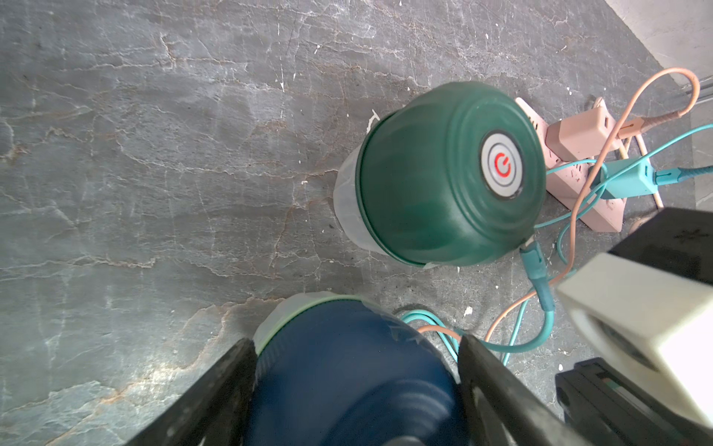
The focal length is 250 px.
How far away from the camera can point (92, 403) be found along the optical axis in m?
0.131

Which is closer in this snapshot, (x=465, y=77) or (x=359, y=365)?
(x=359, y=365)

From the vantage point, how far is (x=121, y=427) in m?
0.134

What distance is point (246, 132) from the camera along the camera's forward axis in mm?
172

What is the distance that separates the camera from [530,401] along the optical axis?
63 millimetres

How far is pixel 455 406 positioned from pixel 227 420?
70 mm

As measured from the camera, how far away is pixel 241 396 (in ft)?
0.271

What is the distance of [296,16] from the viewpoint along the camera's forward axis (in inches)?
7.63

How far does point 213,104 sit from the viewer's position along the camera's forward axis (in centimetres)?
16.5

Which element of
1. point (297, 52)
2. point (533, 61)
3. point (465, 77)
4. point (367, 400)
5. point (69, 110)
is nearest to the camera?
point (367, 400)

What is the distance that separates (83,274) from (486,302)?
305mm

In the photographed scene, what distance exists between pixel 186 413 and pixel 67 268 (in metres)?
0.131

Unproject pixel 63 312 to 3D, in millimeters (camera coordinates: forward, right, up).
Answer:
(129, -151, -49)

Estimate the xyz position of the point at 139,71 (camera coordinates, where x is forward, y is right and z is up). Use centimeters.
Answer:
(15.0, -13.1, 8.0)

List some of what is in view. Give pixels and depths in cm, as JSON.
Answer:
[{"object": "teal plug", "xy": [534, 266], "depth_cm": 11.4}, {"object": "dark blue grinder", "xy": [348, 390], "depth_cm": 6.6}, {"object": "round silver button", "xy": [501, 169], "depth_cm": 10.5}]

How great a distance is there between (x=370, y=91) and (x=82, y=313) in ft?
0.757

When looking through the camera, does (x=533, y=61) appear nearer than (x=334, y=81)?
No

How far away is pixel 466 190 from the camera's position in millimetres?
98
